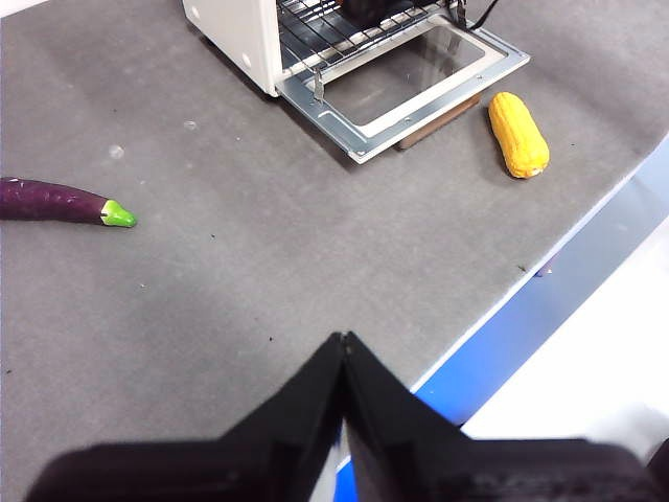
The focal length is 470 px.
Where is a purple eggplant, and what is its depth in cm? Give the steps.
Location: (52, 200)
Edges: (67, 221), (69, 187)
Apparent size = √((69 − 67)² + (221 − 187)²) = 34 px
Real size ≈ 3.7 cm
Depth = focal length × real size ÷ apparent size = 470 × 3.7 ÷ 34 = 51.1 cm
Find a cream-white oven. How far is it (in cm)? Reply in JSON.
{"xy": [234, 30], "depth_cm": 56.4}
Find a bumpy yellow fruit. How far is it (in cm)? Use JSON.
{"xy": [520, 134], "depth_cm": 55.0}
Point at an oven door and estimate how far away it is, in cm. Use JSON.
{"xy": [419, 77], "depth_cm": 65.1}
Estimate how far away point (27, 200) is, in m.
0.487
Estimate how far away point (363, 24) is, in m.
0.658
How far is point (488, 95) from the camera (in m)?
0.640
